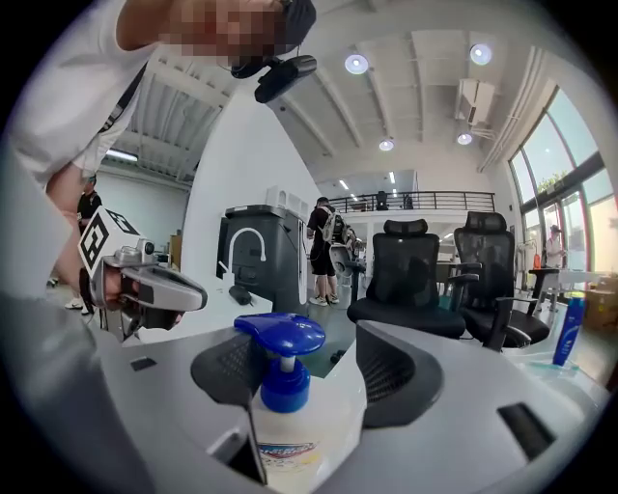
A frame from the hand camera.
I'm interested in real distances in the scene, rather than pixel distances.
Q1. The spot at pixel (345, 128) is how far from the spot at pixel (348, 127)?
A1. 0.12 metres

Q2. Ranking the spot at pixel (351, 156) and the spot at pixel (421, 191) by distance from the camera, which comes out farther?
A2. The spot at pixel (351, 156)

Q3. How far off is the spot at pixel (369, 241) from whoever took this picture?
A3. 5.34 metres

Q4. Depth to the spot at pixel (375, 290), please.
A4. 0.98 metres

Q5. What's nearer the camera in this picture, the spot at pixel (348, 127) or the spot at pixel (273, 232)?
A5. The spot at pixel (273, 232)

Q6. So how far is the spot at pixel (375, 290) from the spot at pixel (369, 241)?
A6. 4.71 metres

